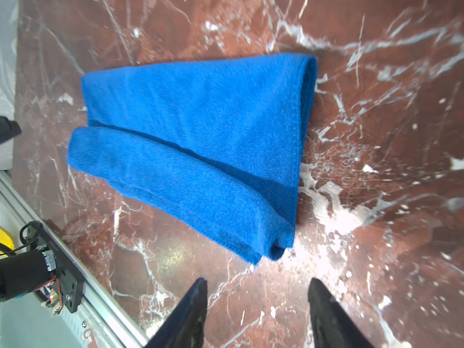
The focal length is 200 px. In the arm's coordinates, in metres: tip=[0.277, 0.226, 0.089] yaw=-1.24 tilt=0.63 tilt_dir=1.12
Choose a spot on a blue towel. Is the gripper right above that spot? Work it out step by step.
Blue towel: at (191, 139)
Spot straight below the gripper: (287, 246)
Error right in the image ≈ -0.102 m
Error up in the image ≈ 0.079 m
Image right, in the arm's axes = (cos(yaw), sin(yaw)) = (cos(-1.24), sin(-1.24)) = (0.325, -0.946)
Image up, in the arm's axes = (-sin(yaw), cos(yaw)) = (0.946, 0.325)
Move = error right × image right + error up × image up = -0.102 × (0.325, -0.946) + 0.079 × (0.946, 0.325) = (0.042, 0.122) m
Target = tip + move = (0.277, 0.226) + (0.042, 0.122) = (0.319, 0.348) m
Distance to move = √(0.042² + 0.122²) = 0.129 m
Lined up (within 0.02 m)? 0.129 ≥ 0.02, so no
